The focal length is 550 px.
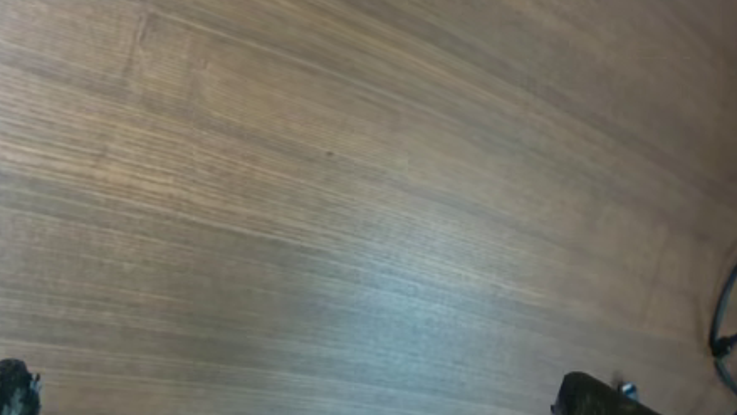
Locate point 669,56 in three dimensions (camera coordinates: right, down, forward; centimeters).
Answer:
(26.1, -13.3, 50.8)

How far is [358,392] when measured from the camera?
1.209 feet

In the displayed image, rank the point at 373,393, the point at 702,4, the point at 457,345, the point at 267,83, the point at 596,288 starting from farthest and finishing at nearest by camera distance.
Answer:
the point at 702,4 → the point at 596,288 → the point at 457,345 → the point at 373,393 → the point at 267,83

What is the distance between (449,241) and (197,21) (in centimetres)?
22.4

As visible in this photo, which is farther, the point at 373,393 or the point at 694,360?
the point at 694,360

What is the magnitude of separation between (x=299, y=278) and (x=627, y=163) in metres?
0.313

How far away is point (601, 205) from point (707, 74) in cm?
17.9

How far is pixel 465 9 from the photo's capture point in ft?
1.270

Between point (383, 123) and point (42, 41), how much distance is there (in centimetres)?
20.5

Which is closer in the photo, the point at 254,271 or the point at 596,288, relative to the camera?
the point at 254,271

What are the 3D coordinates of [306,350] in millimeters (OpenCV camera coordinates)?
(-40, 91, 345)

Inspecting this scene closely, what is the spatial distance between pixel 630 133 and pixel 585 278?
12.9 centimetres

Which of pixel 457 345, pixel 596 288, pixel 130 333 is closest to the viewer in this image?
pixel 130 333

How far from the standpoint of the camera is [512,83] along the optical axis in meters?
0.416

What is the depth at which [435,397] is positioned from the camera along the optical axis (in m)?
0.404

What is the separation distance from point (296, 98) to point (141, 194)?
0.108m

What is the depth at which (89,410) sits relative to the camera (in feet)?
0.915

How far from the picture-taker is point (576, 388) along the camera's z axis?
0.095m

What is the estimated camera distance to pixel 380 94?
0.357 meters

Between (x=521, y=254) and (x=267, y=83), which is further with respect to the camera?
(x=521, y=254)

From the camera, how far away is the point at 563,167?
451 millimetres

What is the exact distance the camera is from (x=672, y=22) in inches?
19.88

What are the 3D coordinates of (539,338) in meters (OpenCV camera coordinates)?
(0.135, 0.104, 0.454)
